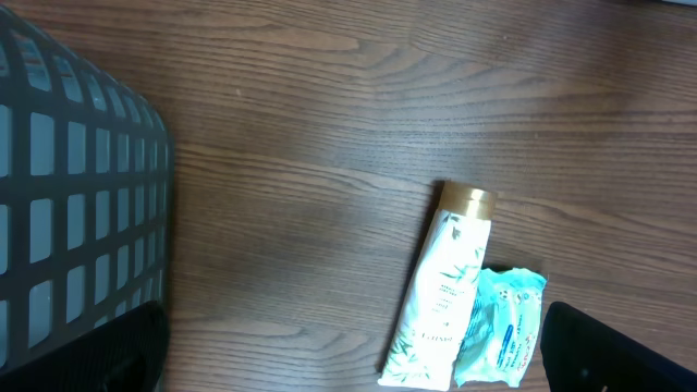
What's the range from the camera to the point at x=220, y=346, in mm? Roughly 347 mm.
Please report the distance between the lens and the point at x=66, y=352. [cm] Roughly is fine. Roughly 7 cm.
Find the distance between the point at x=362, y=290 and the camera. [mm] Roughly 350 mm.
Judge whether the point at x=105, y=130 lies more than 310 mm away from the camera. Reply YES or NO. NO.
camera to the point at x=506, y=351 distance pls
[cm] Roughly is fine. Roughly 33 cm.
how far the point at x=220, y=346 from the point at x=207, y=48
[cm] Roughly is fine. Roughly 29 cm.
